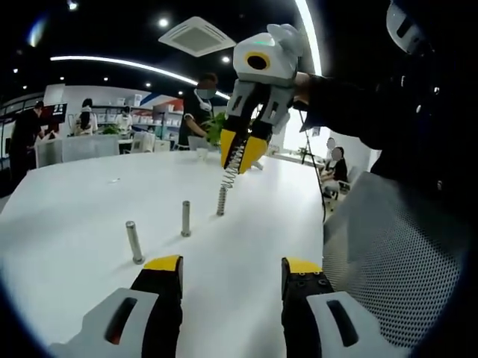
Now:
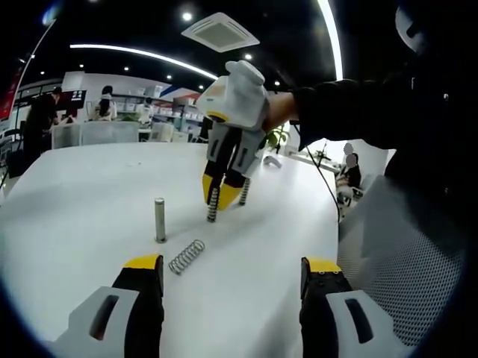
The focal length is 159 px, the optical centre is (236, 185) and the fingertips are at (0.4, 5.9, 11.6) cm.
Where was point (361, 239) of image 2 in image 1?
[348, 237]
